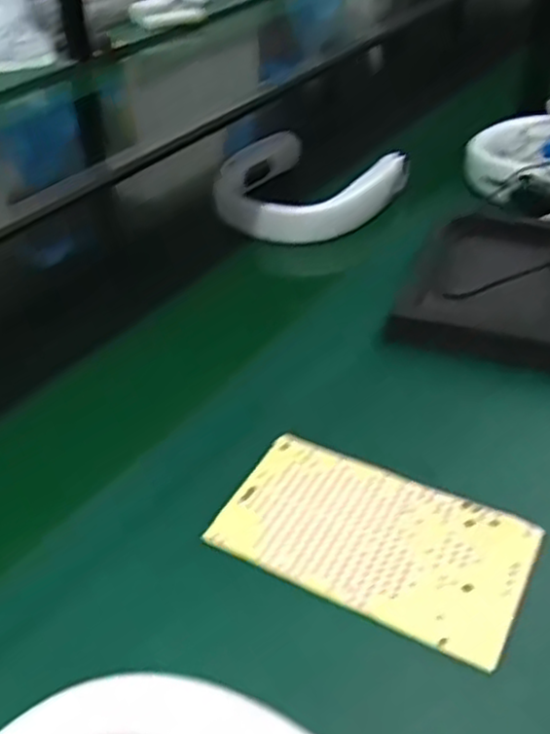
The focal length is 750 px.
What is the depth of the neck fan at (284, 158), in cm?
88.9
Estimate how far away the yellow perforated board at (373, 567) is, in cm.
49.1
